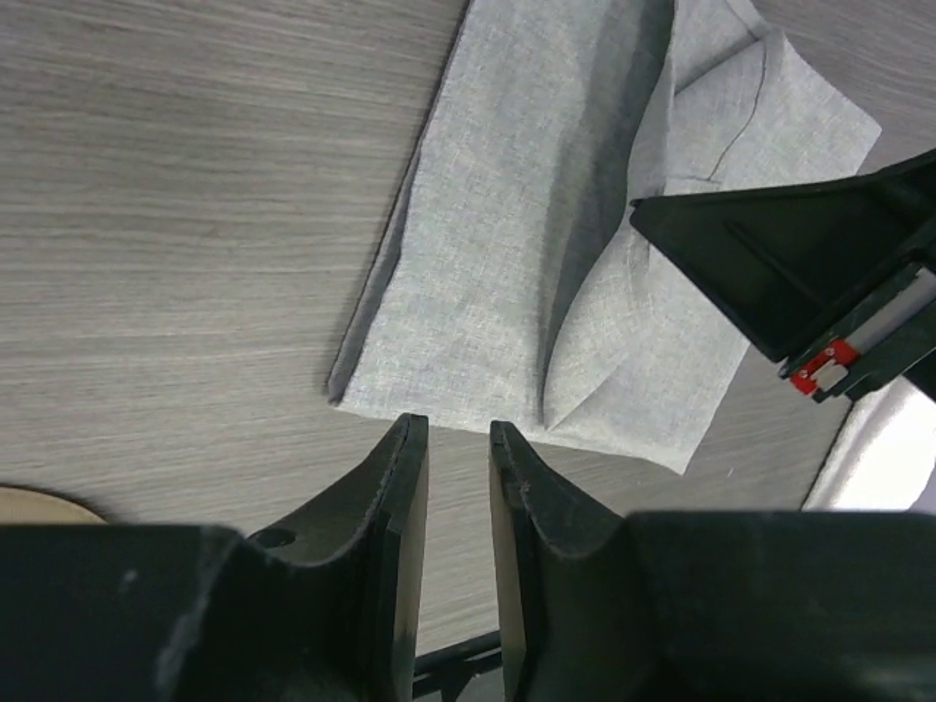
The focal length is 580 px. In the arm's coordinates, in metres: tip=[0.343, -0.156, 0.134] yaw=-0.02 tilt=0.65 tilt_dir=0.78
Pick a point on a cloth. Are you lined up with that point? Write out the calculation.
Cloth: at (518, 306)
Going straight down, the gripper lands at: (324, 293)
Gap right in the image ≈ 0.096 m
Gap up in the image ≈ -0.021 m
Image right, in the arm's axes = (cos(yaw), sin(yaw)) = (cos(-0.02), sin(-0.02)) = (1.000, -0.020)
Image up, in the arm's axes = (-sin(yaw), cos(yaw)) = (0.020, 1.000)
Move = gap right × image right + gap up × image up = 0.096 × (1.000, -0.020) + (-0.021) × (0.020, 1.000) = (0.096, -0.023) m
Goal = tip + move = (0.343, -0.156) + (0.096, -0.023) = (0.439, -0.179) m
Length of the move = √(0.096² + (-0.023)²) = 0.099 m
Lined up (within 0.02 m)? 0.099 ≥ 0.02, so no
